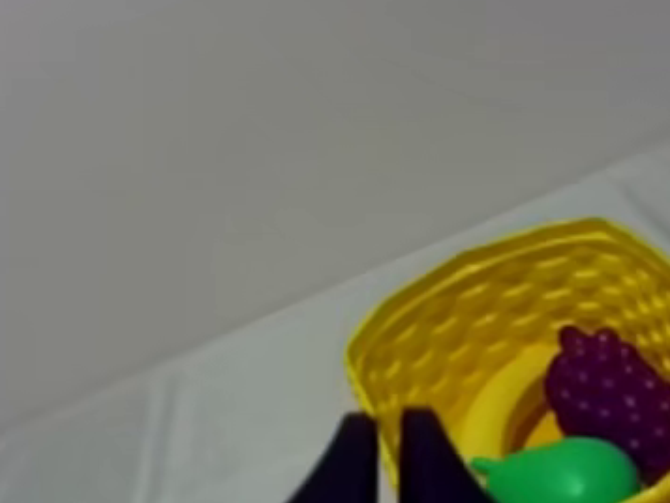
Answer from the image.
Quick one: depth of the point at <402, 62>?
Its depth is about 622 millimetres.
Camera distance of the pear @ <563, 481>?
Its depth is about 315 millimetres.
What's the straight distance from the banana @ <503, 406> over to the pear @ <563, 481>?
Best guess: 95 millimetres.
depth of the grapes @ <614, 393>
372 millimetres or so.
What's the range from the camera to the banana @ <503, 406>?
Maybe 408 millimetres.
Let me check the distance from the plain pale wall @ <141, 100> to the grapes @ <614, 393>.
Looks like 453 millimetres.
